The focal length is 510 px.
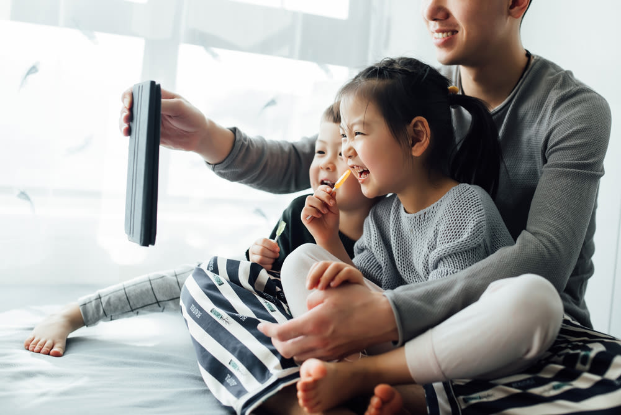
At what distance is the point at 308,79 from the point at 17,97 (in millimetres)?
834

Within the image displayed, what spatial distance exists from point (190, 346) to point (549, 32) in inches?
56.4

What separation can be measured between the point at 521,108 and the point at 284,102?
0.86m

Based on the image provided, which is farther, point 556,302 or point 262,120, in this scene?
point 262,120

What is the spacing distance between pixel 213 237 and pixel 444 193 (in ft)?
2.99

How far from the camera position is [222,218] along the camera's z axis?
5.24 ft

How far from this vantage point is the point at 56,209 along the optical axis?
1.40 m

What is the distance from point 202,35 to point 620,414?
137 cm

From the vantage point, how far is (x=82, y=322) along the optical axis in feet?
3.08

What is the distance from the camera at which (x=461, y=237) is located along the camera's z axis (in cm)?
74

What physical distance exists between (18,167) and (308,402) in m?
1.16

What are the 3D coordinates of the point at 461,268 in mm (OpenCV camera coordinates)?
(215, 87, 723)

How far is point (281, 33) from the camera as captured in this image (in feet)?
5.20

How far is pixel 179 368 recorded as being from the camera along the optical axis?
79 cm

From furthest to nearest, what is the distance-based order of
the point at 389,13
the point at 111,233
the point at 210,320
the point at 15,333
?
the point at 389,13
the point at 111,233
the point at 15,333
the point at 210,320

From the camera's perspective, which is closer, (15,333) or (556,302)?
(556,302)

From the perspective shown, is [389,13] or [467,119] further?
[389,13]

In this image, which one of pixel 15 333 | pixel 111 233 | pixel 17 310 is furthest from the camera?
pixel 111 233

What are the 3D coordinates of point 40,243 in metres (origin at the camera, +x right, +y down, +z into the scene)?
(-0.74, 0.10, 1.38)

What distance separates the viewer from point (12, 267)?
136cm

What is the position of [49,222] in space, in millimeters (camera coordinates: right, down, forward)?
(-715, 41, 1388)

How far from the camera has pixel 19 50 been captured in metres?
1.31

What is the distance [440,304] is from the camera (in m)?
0.62
